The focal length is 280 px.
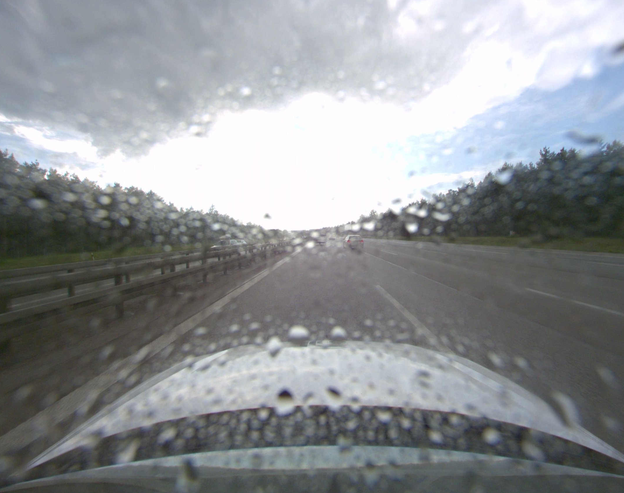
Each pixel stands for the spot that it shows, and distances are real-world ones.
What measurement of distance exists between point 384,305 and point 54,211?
6095cm

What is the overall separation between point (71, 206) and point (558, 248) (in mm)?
70293

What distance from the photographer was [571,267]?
11613mm

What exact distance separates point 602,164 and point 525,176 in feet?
30.9

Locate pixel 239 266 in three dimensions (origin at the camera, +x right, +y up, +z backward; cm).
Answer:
(-348, -94, -1384)

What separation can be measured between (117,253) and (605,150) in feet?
265

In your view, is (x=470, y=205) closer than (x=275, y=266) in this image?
No

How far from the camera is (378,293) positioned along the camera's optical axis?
7.32 m

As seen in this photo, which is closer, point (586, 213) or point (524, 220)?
point (586, 213)

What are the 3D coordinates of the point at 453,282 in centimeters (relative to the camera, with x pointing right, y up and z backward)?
(434, -107, -858)

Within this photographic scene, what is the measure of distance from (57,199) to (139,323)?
190ft

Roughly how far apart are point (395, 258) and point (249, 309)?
44.9 feet

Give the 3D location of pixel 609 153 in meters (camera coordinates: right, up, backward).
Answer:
(45.32, 13.92, -41.29)

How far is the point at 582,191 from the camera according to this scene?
35983 mm

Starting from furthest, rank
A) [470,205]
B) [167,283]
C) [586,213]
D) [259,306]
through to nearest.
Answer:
[470,205], [586,213], [167,283], [259,306]

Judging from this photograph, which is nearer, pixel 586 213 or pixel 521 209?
pixel 586 213

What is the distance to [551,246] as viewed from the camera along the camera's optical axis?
95.7 ft

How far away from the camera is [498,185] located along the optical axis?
53.0 meters

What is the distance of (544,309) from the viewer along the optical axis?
5474 mm

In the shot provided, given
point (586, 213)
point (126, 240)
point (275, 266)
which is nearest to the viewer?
point (275, 266)

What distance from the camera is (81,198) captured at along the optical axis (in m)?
53.6

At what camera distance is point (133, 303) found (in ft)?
22.5

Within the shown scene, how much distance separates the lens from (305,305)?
618 cm
